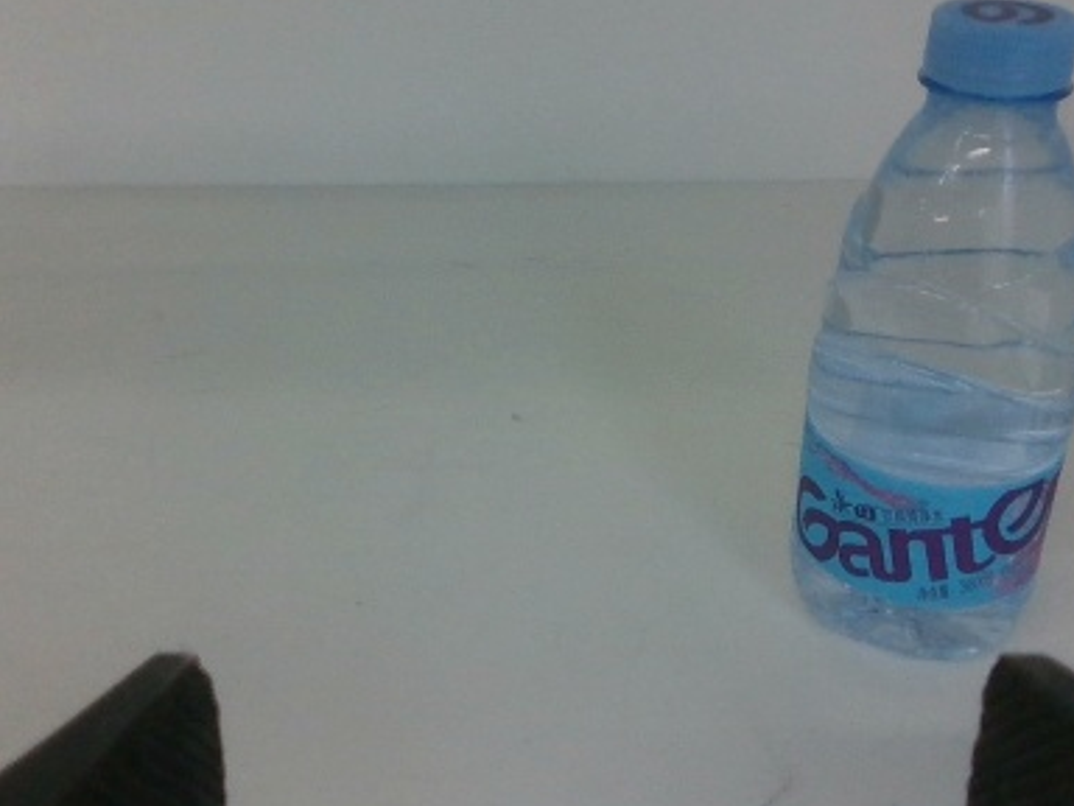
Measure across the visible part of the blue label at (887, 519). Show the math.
Real span ≈ 6.1 cm
Edges: (798, 506), (1042, 544)
Span in the image = √((1042 − 798)² + (544 − 506)²) = 247 px
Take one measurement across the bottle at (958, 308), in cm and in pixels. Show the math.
Real span ≈ 16.6 cm
Edges: (896, 650), (1014, 0)
Span in the image = √((1014 − 896)² + (650 − 0)²) = 661 px
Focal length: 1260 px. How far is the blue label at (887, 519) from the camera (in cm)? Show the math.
Depth = focal length × real span / span in the image = 1260 × 6.1 / 247 = 31.1 cm
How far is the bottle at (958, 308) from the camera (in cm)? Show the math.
Depth = focal length × real span / span in the image = 1260 × 16.6 / 661 = 31.6 cm
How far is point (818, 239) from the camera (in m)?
0.58
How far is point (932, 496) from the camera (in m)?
0.31
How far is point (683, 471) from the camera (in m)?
0.42
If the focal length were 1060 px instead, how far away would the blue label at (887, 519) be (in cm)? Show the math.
Depth = focal length × real span / span in the image = 1060 × 6.1 / 247 = 26.2 cm
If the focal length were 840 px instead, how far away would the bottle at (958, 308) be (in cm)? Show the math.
Depth = focal length × real span / span in the image = 840 × 16.6 / 661 = 21.1 cm
